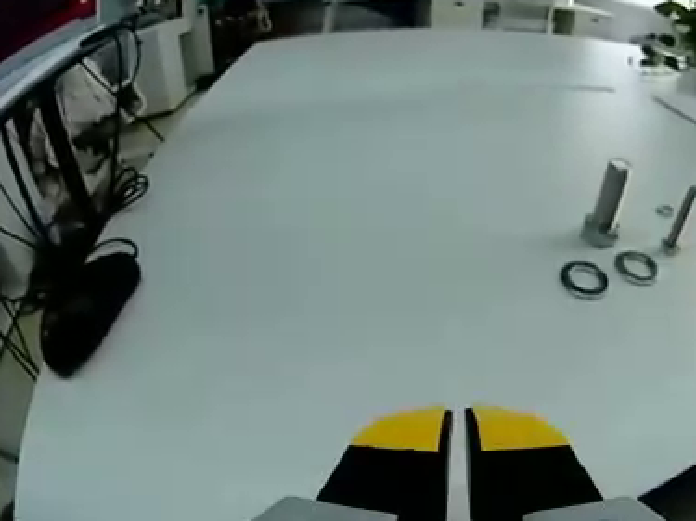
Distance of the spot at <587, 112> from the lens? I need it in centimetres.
Around 46.0 cm.
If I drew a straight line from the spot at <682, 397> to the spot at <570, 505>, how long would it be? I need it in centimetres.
Best guess: 17.4 cm.
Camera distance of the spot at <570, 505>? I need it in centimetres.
Around 5.8 cm.
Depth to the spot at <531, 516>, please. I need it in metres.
Somewhere near 0.058 m.
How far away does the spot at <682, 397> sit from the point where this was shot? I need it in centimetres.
15.3 cm.
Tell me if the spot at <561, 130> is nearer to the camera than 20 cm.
no
